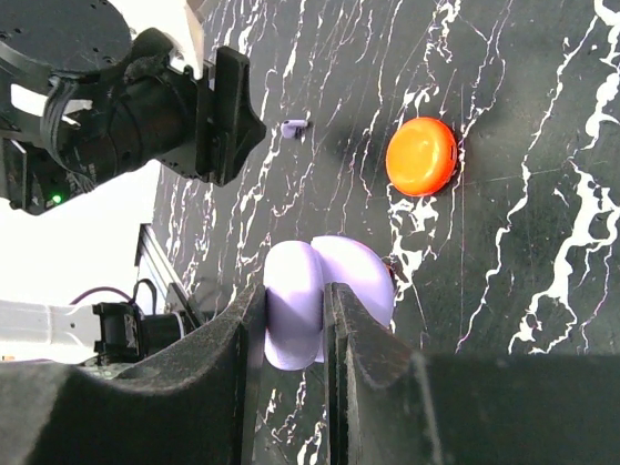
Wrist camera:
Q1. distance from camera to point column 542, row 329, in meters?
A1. About 0.218 meters from the camera.

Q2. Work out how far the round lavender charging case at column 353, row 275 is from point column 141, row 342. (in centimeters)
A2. About 50.4 centimeters.

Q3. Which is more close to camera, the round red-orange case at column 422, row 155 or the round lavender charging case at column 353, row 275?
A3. That would be the round lavender charging case.

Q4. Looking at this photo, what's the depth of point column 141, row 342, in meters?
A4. Estimated at 0.577 meters.

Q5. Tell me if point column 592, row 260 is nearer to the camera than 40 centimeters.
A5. yep

